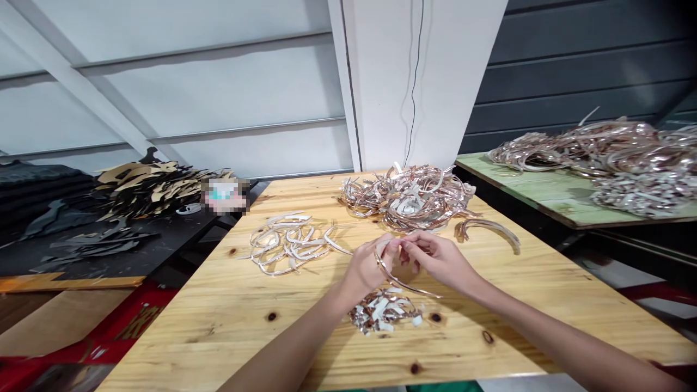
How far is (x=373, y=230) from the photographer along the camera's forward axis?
45.8 centimetres

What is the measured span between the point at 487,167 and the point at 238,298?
937mm

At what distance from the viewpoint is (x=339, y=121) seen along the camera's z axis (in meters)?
0.68

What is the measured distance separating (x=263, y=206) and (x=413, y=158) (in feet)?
2.29

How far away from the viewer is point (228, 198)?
0.66 metres

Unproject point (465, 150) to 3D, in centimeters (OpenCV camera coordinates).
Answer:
(69.7, -37.2, 103.4)

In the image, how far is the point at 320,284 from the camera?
33.5 centimetres

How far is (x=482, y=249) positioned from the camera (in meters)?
0.37

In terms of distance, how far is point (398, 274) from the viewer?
0.33 m

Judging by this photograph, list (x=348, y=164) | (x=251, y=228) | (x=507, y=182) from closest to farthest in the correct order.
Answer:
(x=251, y=228)
(x=507, y=182)
(x=348, y=164)

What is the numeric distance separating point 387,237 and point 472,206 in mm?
375

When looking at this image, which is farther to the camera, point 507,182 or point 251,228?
point 507,182

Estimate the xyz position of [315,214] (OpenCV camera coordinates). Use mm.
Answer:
(-110, 74, 546)

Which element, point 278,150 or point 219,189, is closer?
point 219,189

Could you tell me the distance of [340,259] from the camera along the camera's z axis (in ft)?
1.25

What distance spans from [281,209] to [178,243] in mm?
284

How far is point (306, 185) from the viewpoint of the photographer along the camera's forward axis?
0.76 m

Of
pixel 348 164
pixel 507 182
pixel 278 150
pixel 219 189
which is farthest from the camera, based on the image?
pixel 278 150

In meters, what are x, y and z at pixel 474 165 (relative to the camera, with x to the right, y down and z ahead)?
(0.524, -0.177, 0.724)

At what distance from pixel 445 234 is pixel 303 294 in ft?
1.16

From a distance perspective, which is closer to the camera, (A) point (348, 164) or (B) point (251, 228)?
(B) point (251, 228)

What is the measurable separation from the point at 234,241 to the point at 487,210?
0.71 meters

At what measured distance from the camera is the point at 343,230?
46.9 centimetres
